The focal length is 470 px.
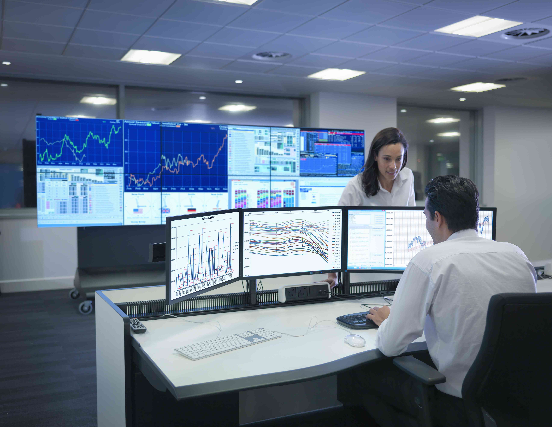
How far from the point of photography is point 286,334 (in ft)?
5.43

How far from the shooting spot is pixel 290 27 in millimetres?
3795

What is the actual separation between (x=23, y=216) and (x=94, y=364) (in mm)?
2933

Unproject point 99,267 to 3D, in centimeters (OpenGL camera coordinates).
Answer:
(-188, -57, -498)

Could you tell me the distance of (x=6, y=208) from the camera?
5375 mm

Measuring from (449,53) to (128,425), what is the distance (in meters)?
4.29

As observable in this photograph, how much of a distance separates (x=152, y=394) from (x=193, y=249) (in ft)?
2.23

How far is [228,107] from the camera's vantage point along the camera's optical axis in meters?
6.29

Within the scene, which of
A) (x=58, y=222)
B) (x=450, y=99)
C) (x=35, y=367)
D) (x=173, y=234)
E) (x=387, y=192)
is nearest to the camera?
(x=173, y=234)

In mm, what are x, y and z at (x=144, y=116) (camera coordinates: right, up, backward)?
(-1634, 1199, -5797)

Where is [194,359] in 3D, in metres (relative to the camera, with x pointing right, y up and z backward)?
(-0.24, -0.43, -1.39)

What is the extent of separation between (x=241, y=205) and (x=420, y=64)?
240 cm

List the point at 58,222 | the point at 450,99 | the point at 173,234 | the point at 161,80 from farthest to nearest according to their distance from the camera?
the point at 450,99 → the point at 161,80 → the point at 58,222 → the point at 173,234

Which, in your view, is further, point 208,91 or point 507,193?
point 507,193

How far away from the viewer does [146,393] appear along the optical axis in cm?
191

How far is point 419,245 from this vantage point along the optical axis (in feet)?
7.20

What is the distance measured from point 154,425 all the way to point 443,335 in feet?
4.13

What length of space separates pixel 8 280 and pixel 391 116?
5.38 m

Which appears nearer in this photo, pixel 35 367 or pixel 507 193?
pixel 35 367

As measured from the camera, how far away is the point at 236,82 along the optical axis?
575 centimetres

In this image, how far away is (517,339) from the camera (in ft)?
3.87

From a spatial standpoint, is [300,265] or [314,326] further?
[300,265]

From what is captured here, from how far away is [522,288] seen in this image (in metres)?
1.36
